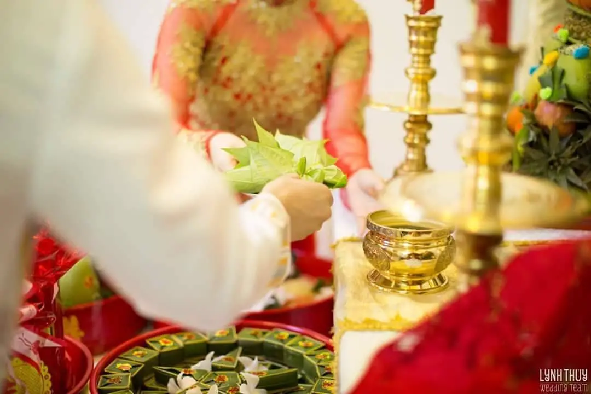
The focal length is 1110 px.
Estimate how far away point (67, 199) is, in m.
1.309
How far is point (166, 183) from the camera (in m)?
1.324
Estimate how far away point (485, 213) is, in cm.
139.6
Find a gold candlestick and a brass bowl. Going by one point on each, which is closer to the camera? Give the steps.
Gold candlestick: pixel (484, 154), depth: about 140.1 cm
Brass bowl: pixel (407, 254), depth: about 176.0 cm
Comparison: 140.1 < 176.0
Answer: gold candlestick
